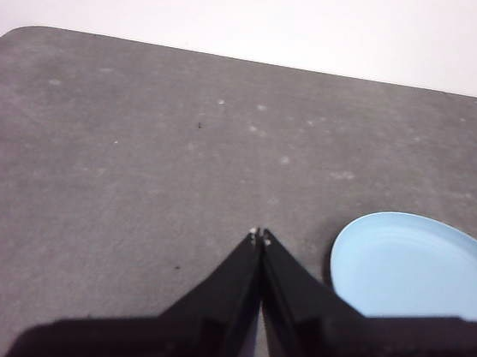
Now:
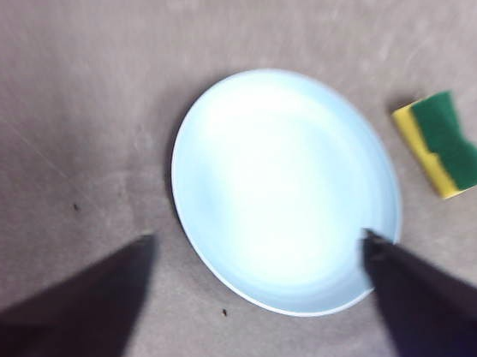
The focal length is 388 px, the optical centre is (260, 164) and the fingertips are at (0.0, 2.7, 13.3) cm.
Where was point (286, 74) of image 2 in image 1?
[426, 219]
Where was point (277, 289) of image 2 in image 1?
out of view
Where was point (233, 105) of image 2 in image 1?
[380, 234]
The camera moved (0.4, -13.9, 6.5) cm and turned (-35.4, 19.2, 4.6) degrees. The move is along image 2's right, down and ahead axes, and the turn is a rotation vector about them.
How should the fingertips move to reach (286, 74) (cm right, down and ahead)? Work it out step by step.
Match in image 1: (426, 219)
Lens distortion: small
Without the rotation = (426, 219) rotated by (35.4, -19.2, -4.6) degrees = (287, -42)
Shift in y = -42 - 74 = -116 px
Pixels from centre = -42 - 164 = -206 px
Depth = (focal length * move down - pixels from centre * move ahead) / shift = (388 * (-13.9) - (-206) * 6.5) / (-116) = (-5393.2 - (-1339)) / (-116) = -4054.2 / (-116) = 34.9 cm
Right of the camera = (x - centre x) * depth / focal length = (286 - 260) * 34.9 / 388 = 2.3 cm
Down from the camera = (y - centre y) * depth / focal length = (74 - 164) * 34.9 / 388 = -8.1 cm
From the fingertips = (right, down, depth) - fingertips = (2.3, -8.1, 34.9) - (0.0, 2.7, 13.3) = (2.3, -10.8, 21.6) cm
Between the fingers? no
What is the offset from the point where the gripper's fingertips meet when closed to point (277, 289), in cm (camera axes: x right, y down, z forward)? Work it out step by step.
Match in image 1: out of view, so can't triangulate
Depth: about 28.6 cm
Right of the camera = (x - centre x) * depth / focal length = (277 - 260) * 28.6 / 388 = 1.3 cm
Down from the camera = (y - centre y) * depth / focal length = (289 - 164) * 28.6 / 388 = 9.2 cm
From the fingertips = (right, down, depth) - fingertips = (1.3, 9.2, 28.6) - (0.0, 2.7, 13.3) = (1.3, 6.5, 15.3) cm
Between the fingers? no
